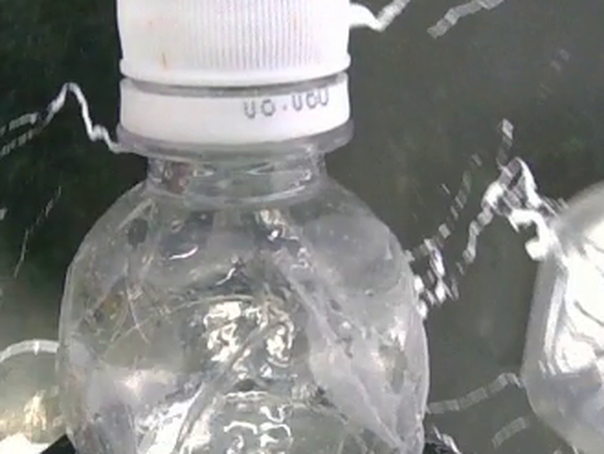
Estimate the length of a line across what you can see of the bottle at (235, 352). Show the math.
True size: about 5.4 cm
Edge pixels: (59, 352), (426, 352)
Apparent size = 426 - 59 = 367 px
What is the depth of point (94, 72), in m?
0.14
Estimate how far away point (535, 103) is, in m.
0.19
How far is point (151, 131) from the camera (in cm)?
9.1
